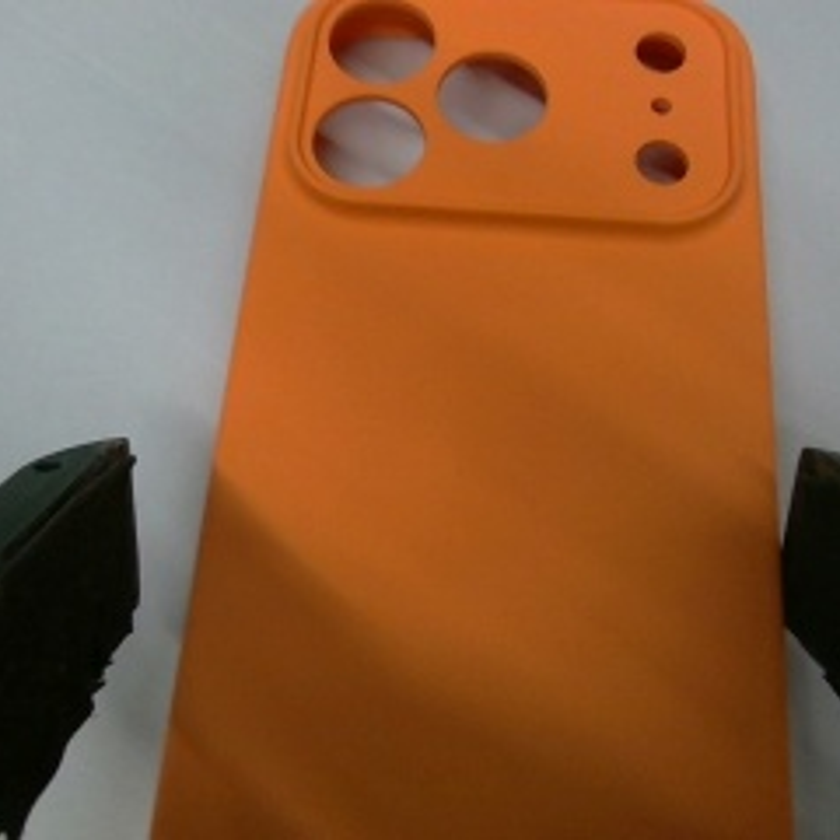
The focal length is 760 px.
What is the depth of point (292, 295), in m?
0.098
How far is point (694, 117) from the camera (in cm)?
10.1
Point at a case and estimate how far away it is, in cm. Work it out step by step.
Location: (498, 474)
Opposite edges: (222, 420), (771, 420)
Size in pixels = 771 - 222 = 549 px
True size: about 6.6 cm
Distance from the camera = focal length * true size / size in pixels = 760 * 6.6 / 549 = 9.1 cm
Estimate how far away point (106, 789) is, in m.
0.105
